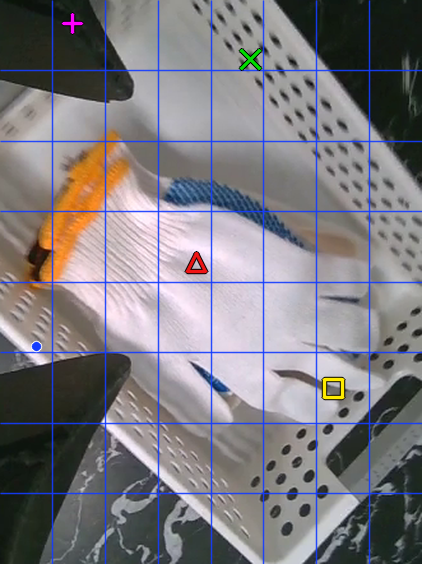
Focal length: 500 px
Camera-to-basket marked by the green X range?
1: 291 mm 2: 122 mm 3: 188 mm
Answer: 1
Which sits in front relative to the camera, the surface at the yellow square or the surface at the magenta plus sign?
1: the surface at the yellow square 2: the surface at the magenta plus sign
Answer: 2
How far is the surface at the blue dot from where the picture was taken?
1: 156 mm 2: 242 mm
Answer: 2
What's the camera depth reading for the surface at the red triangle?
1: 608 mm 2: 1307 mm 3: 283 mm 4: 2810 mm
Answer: 3
